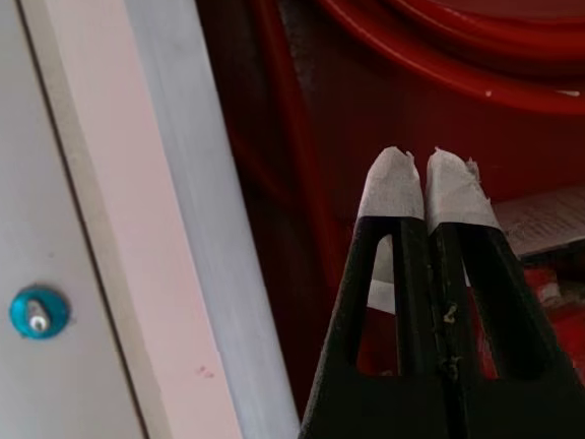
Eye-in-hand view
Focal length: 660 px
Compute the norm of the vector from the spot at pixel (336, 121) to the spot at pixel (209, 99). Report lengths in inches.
Around 7.0 in.

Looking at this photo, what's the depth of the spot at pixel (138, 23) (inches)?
That's 14.0 in.

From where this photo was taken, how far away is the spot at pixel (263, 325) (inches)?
Somewhere near 15.7 in.

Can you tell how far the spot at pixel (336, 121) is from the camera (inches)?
Looks like 20.6 in.

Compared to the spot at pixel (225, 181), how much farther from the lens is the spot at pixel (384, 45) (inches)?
2.6 in.

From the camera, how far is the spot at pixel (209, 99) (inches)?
Around 14.4 in.

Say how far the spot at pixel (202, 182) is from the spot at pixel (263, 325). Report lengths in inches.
Roughly 3.7 in in a straight line.

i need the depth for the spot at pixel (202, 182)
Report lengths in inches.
Depth: 14.7 in.

